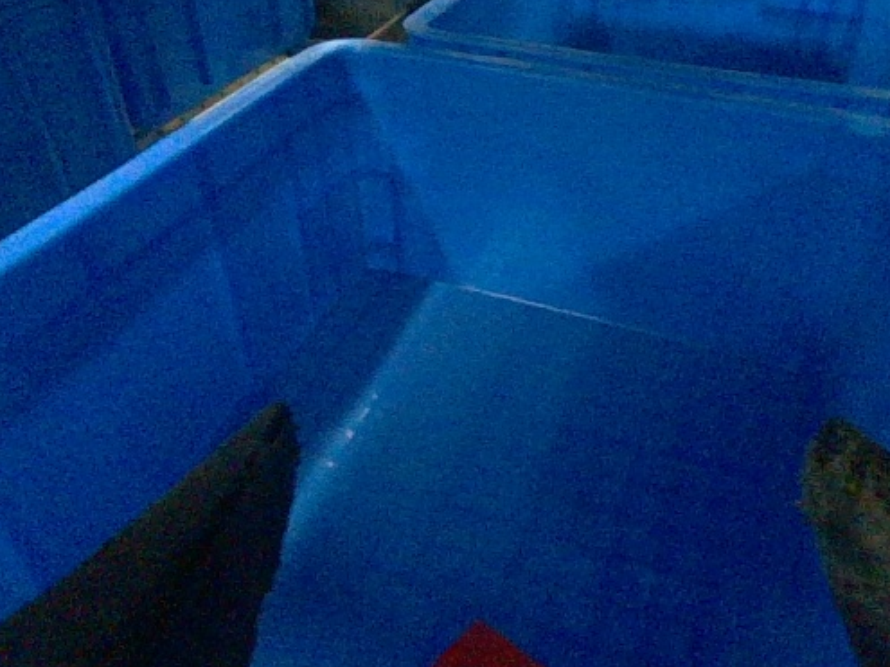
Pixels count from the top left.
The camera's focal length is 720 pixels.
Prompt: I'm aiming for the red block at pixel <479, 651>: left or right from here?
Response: left

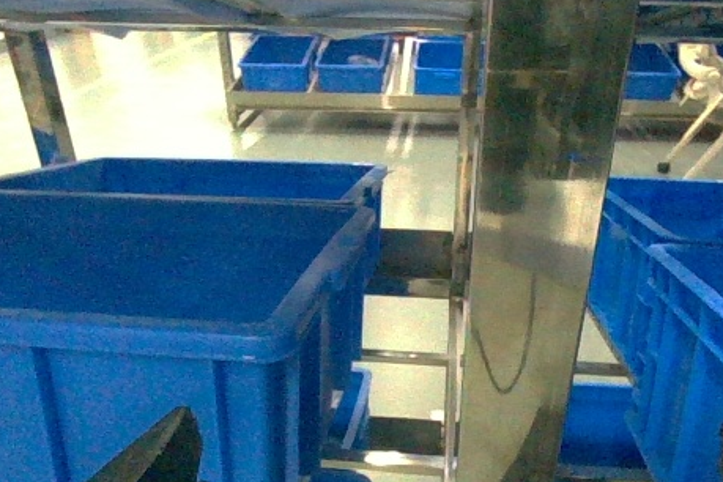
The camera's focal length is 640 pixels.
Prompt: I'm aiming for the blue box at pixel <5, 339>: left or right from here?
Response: left

